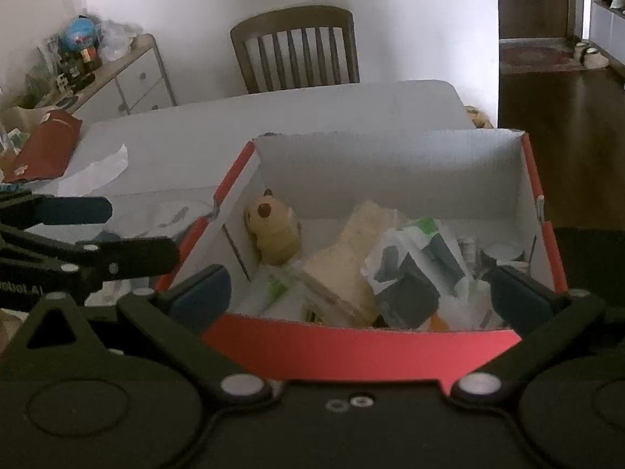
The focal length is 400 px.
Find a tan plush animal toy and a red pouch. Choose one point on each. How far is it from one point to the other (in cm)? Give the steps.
Tan plush animal toy: at (270, 221), depth ≈ 36.5 cm
Red pouch: at (45, 155), depth ≈ 66.5 cm
Difference across the image ≈ 60.2 cm
Depth difference = 66.5 − 36.5 = 30.0 cm
Total distance = √(difference across the image² + depth difference²) = √(60.2² + 30.0²) = 67.3 cm
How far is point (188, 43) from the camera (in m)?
1.362
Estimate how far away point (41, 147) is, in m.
0.672
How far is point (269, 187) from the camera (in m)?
0.435
